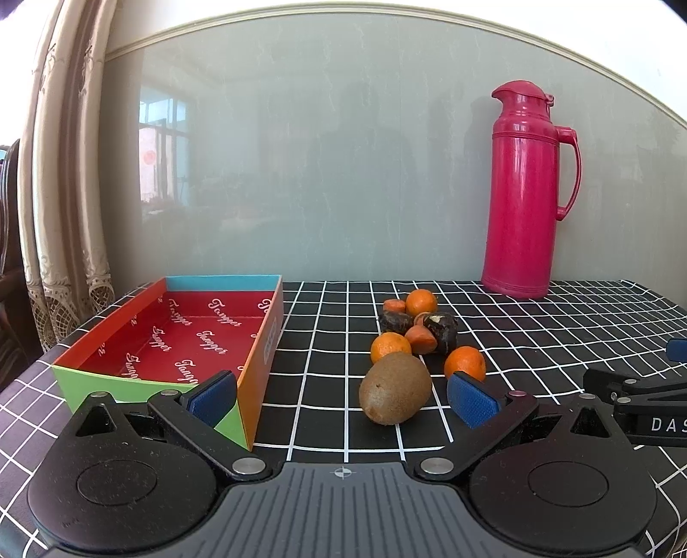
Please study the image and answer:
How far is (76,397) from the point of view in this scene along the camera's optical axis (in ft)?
0.575

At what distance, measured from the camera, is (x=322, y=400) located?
0.261 metres

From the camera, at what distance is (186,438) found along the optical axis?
2.66 inches

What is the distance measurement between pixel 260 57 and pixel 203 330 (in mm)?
507

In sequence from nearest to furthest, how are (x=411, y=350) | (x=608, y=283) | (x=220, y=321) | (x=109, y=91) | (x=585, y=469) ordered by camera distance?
(x=585, y=469), (x=411, y=350), (x=220, y=321), (x=109, y=91), (x=608, y=283)

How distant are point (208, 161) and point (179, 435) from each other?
59.5 centimetres

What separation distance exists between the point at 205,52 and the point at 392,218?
1.703 ft

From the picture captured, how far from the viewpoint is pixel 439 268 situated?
0.606m

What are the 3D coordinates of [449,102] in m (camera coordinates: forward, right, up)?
(0.502, 0.201, 0.365)

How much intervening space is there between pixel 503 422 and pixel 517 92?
57.3 centimetres

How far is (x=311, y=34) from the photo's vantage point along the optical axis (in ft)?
1.495

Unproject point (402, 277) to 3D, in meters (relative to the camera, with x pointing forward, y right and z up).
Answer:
(0.612, 0.115, 0.035)

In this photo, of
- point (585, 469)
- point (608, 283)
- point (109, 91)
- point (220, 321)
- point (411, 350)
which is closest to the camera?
point (585, 469)

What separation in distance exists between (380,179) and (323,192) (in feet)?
0.347

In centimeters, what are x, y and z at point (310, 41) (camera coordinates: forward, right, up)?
(46.2, -6.2, 48.0)

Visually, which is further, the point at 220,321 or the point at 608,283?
the point at 608,283

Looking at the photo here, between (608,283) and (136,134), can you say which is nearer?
(136,134)

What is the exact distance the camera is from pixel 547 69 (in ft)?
1.498

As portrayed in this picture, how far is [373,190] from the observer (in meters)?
0.562

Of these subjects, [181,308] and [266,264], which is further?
[266,264]

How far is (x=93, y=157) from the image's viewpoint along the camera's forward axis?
17.87 inches

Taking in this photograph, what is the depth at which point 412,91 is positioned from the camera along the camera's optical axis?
0.497 meters

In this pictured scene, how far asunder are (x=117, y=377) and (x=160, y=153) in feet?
1.777
